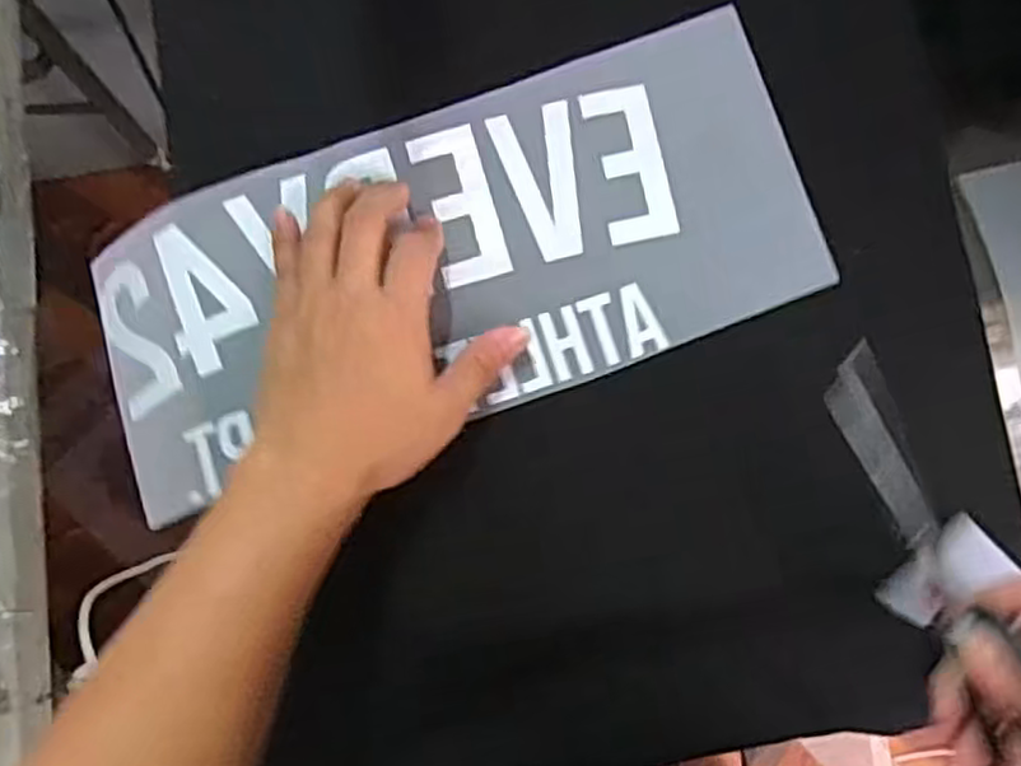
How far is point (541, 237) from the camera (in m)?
0.45
